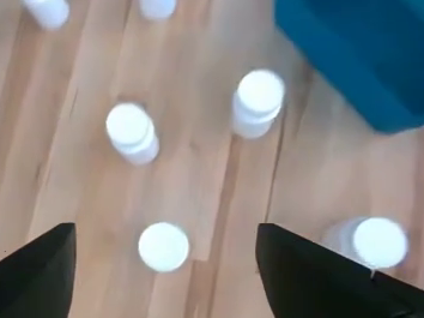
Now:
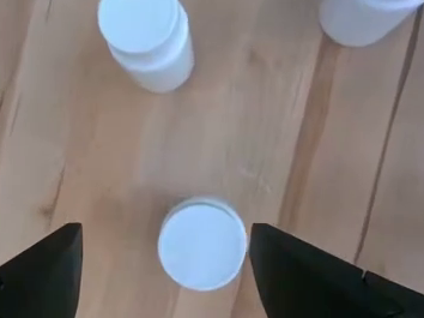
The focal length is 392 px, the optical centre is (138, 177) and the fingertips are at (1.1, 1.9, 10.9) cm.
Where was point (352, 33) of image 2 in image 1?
[246, 132]
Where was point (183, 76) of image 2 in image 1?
[153, 156]
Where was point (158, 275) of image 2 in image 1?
[140, 275]
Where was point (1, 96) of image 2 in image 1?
[39, 165]
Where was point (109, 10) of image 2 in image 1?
[112, 122]
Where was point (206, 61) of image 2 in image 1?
[166, 146]
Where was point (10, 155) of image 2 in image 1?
[43, 202]
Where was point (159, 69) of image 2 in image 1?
[139, 151]
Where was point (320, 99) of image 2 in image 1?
[233, 168]
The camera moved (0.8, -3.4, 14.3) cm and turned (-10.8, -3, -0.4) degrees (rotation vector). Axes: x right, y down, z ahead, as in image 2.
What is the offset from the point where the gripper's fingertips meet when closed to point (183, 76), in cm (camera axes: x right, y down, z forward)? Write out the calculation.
Same point in image 1: (153, 156)
Lens distortion: small
Without the rotation = (153, 156) rotated by (10.8, 3, 0.4) degrees = (175, 80)
Shift in x = 175 - 183 = -8 px, too small to triangulate
Estimated depth ≈ 21.9 cm
Right of the camera = (x - centre x) · depth / focal length = (183 - 138) · 21.9 / 392 = 2.5 cm
Down from the camera = (y - centre y) · depth / focal length = (76 - 177) · 21.9 / 392 = -5.6 cm
From the fingertips = (right, down, depth) - fingertips = (2.5, -5.6, 21.9) - (1.1, 1.9, 10.9) = (1.4, -7.5, 11.0) cm
Between the fingers? no
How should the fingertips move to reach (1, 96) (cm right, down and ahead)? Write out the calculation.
Same point in image 1: (39, 165)
Lens distortion: small
Without the rotation = (39, 165) rotated by (10.8, 3, 0.4) degrees = (59, 90)
Shift in x = 59 - 1 = 58 px
Pixels from centre = 59 - 138 = -79 px
Depth = (focal length · move right - pixels from centre · move ahead) / shift = (392 · 0.8 - (-79) · 14.3) / 58 = (313.6 - (-1129.7)) / 58 = 1443.3 / 58 = 24.9 cm
Right of the camera = (x - centre x) · depth / focal length = (1 - 138) · 24.9 / 392 = -8.7 cm
Down from the camera = (y - centre y) · depth / focal length = (96 - 177) · 24.9 / 392 = -5.1 cm
From the fingertips = (right, down, depth) - fingertips = (-8.7, -5.1, 24.9) - (1.1, 1.9, 10.9) = (-9.8, -7.0, 14.0) cm
Between the fingers? no
